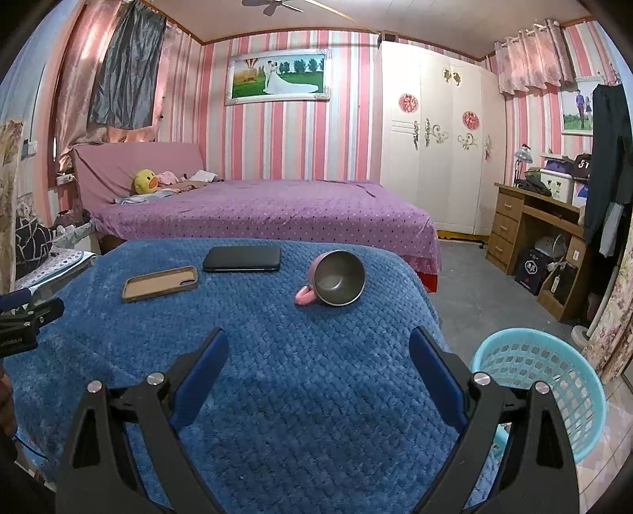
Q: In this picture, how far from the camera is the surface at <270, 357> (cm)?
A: Around 25.0 cm.
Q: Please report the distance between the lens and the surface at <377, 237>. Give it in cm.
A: Around 104.5 cm.
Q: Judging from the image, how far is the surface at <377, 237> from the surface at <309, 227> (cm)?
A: Around 30.1 cm.
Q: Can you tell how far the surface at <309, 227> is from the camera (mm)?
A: Around 1051 mm.
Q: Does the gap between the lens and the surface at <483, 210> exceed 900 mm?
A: Yes.
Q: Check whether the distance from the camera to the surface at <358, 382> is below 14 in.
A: Yes.
